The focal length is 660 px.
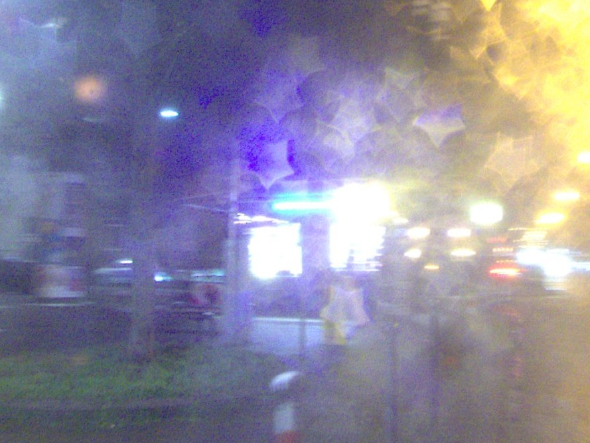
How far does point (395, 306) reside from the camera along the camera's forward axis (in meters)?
13.9

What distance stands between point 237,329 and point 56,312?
21.7ft

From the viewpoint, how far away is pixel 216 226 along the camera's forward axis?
3632cm

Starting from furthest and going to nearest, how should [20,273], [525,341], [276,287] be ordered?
[20,273]
[276,287]
[525,341]

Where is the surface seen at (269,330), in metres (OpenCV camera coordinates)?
(-0.49, 1.95, 12.18)

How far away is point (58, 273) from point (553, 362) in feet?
45.7

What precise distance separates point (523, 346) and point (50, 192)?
532 inches

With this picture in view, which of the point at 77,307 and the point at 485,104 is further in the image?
the point at 485,104

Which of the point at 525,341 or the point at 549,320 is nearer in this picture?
the point at 525,341

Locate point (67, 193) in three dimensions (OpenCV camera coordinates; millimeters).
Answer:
(-6620, -777, 18861)

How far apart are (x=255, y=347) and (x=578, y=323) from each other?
864 cm

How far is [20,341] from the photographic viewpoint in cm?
1049

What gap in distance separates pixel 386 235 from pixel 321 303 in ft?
14.8

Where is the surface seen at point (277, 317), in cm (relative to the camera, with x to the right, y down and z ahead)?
(-40, 207, 1471)

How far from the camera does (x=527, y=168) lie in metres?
73.0

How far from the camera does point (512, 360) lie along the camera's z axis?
972 cm

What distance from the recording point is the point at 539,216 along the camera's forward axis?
2812 inches

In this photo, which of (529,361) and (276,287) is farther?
(276,287)

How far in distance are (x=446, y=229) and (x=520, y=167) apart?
42727 millimetres

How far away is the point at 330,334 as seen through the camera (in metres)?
10.7

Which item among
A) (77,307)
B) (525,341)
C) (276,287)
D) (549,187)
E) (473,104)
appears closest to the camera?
(525,341)

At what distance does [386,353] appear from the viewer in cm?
965

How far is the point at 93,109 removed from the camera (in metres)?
10.2
